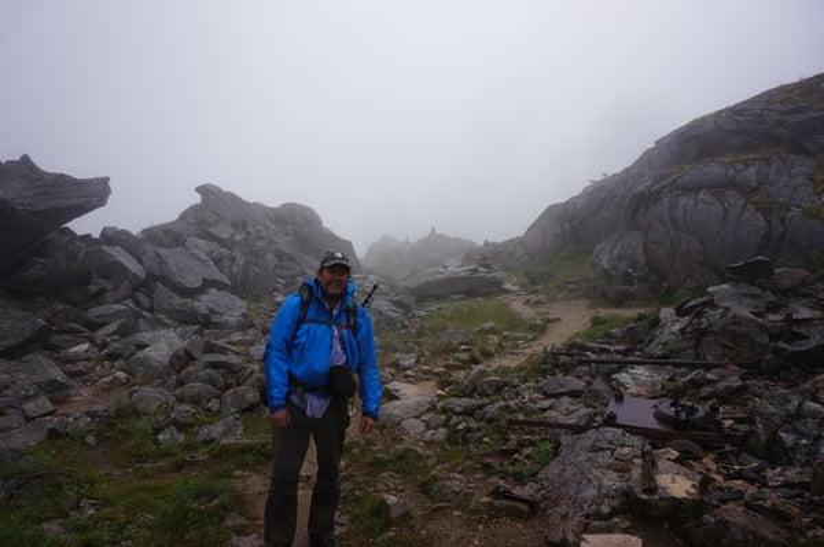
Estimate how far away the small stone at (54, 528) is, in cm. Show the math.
Opposite edges: (42, 529), (66, 529)
Actual size ≈ 29.2 cm
Apparent size = 66 - 42 = 24 px
Focal length ≈ 500 px
Depth = focal length * actual size / apparent size = 500 * 29.2 / 24 = 608.3 cm
